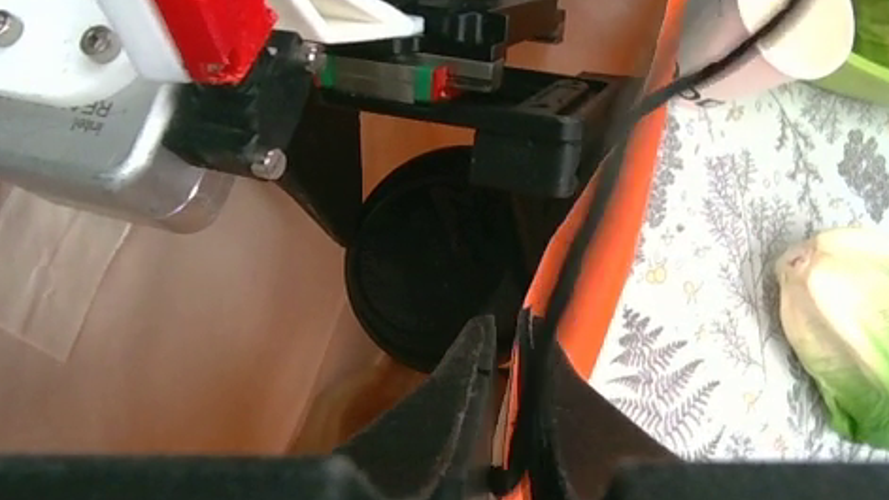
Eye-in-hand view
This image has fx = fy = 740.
Question: What's the distance from the claw tips to the bare-rimmed paper cup (inches)? Tell me briefly.
Answer: Something like 14.1 inches.

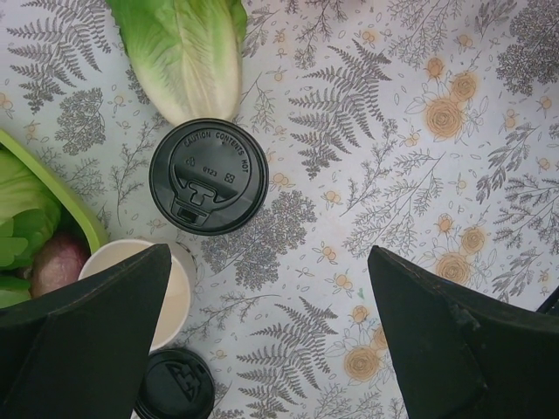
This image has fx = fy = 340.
Question: What's the distance from the claw tips to the black lid at <208, 170> (inches)? Tell me briefly.
Answer: Something like 4.8 inches.

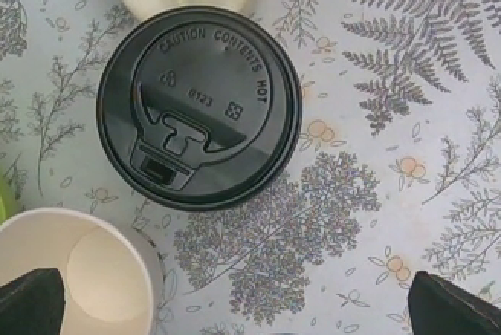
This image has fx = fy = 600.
Question: What's the distance from the claw tips to the black lid at <200, 92> (inches)? Tell me briefly.
Answer: Something like 5.0 inches.

